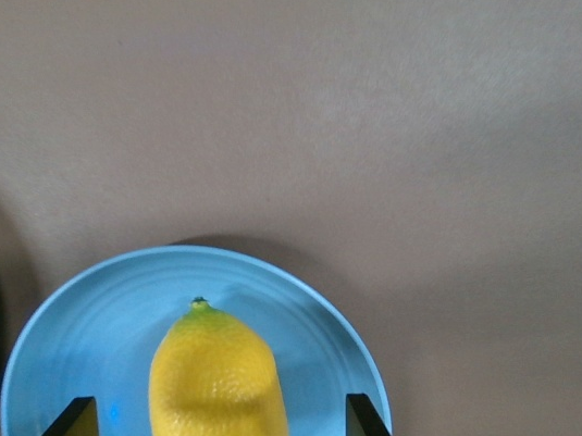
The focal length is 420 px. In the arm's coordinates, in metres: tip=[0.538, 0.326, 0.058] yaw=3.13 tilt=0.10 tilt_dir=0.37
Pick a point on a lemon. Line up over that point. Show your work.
Lemon: pixel (219, 406)
Going straight down, the gripper lands at: (223, 398)
Gap right in the picture ≈ -0.002 m
Gap up in the picture ≈ -0.003 m
Picture right, in the arm's axes = (cos(yaw), sin(yaw)) = (cos(3.13), sin(3.13)) = (-1.000, 0.012)
Picture up, in the arm's axes = (-sin(yaw), cos(yaw)) = (-0.012, -1.000)
Move = gap right · picture right + gap up · picture up = -0.002 · (-1.000, 0.012) + (-0.003) · (-0.012, -1.000) = (0.002, 0.003) m
New position = tip + move = (0.538, 0.326) + (0.002, 0.003) = (0.540, 0.329) m
Length of the move = √(0.002² + 0.003²) = 0.004 m
Lined up to begin with (within 0.02 m)? 0.004 < 0.02, so yes
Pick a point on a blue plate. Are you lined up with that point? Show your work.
Blue plate: pixel (74, 344)
Going straight down, the gripper lands at: (223, 398)
Gap right in the picture ≈ -0.083 m
Gap up in the picture ≈ 0.003 m
Picture right, in the arm's axes = (cos(yaw), sin(yaw)) = (cos(3.13), sin(3.13)) = (-1.000, 0.012)
Picture up, in the arm's axes = (-sin(yaw), cos(yaw)) = (-0.012, -1.000)
Move = gap right · picture right + gap up · picture up = -0.083 · (-1.000, 0.012) + 0.003 · (-0.012, -1.000) = (0.083, -0.004) m
New position = tip + move = (0.538, 0.326) + (0.083, -0.004) = (0.621, 0.322) m
Length of the move = √(0.083² + (-0.004)²) = 0.083 m
Lined up (within 0.02 m)? 0.083 ≥ 0.02, so no
